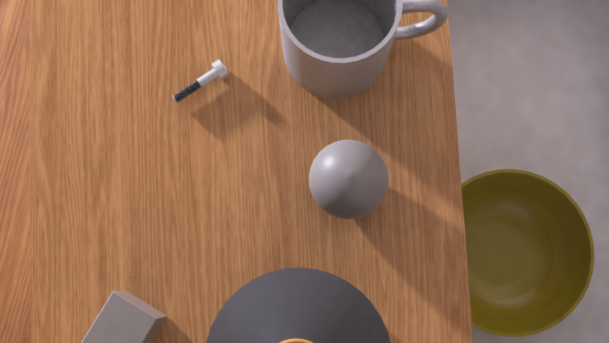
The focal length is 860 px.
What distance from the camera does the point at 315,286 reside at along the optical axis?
39.0cm

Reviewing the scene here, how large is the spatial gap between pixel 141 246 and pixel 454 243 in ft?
0.761

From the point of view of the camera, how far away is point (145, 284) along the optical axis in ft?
2.088

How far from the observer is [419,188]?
2.113 ft

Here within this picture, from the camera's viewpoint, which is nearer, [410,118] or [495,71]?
[410,118]

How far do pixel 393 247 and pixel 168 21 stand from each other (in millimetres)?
242

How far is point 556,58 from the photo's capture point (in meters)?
0.823

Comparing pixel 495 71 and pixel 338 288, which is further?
pixel 495 71

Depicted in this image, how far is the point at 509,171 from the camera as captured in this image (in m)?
0.759

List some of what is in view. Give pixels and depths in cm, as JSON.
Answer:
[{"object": "ball", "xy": [348, 179], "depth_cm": 58.8}, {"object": "bolt", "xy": [204, 80], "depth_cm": 64.4}, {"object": "mug", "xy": [347, 39], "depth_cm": 65.5}, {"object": "bowl", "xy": [523, 252], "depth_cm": 79.5}]

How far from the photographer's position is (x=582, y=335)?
2.588ft

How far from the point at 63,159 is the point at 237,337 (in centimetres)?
32.4

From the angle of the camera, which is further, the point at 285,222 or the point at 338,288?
the point at 285,222

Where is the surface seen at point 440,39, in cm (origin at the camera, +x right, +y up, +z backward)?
(10.4, 10.0, -65.9)

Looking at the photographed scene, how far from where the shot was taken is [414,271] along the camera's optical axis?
25.04 inches

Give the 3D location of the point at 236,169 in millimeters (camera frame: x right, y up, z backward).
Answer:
(-51, 2, -647)

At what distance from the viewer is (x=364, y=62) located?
0.559 metres

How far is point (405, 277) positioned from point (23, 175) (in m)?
1.512
